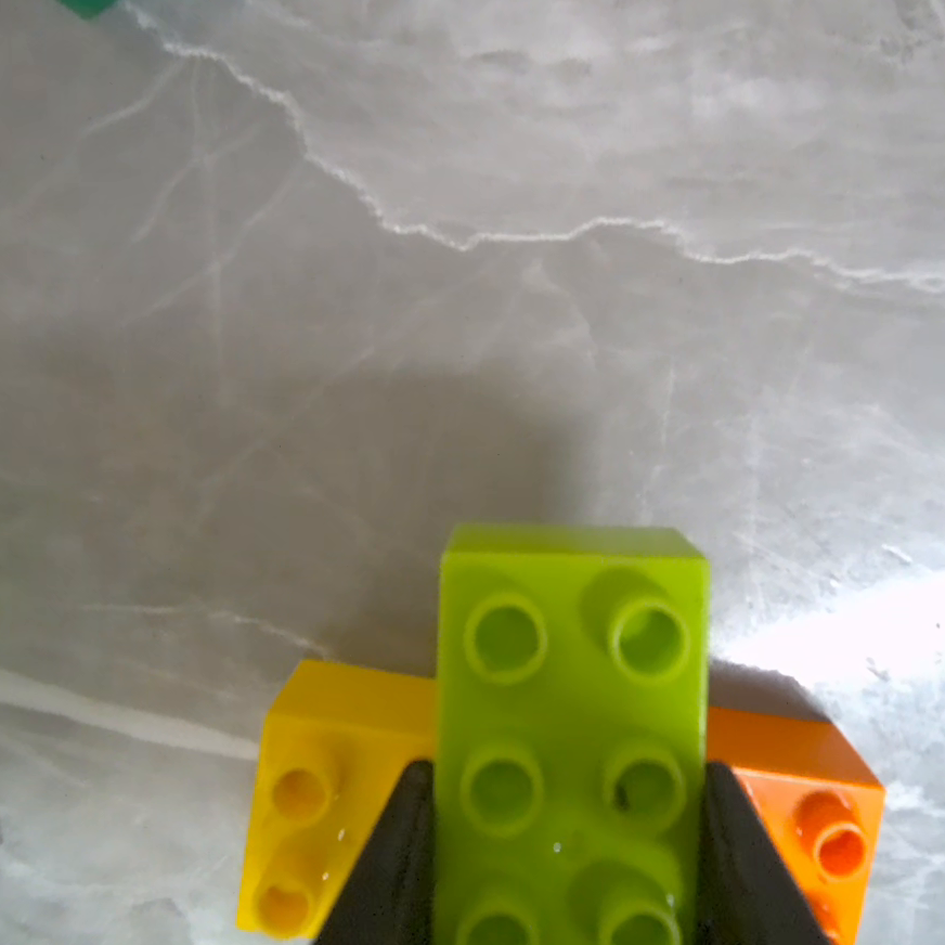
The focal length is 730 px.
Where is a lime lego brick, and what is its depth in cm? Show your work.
Location: (570, 612)
Opposite edges: (435, 788), (700, 793)
Apparent size = √((700 - 435)² + (793 - 788)²) = 265 px
Physical size ≈ 3.0 cm
Distance = focal length · physical size / apparent size = 730 · 3.0 / 265 = 8.3 cm
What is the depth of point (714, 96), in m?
0.122
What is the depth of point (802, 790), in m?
0.112
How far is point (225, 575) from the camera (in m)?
0.124
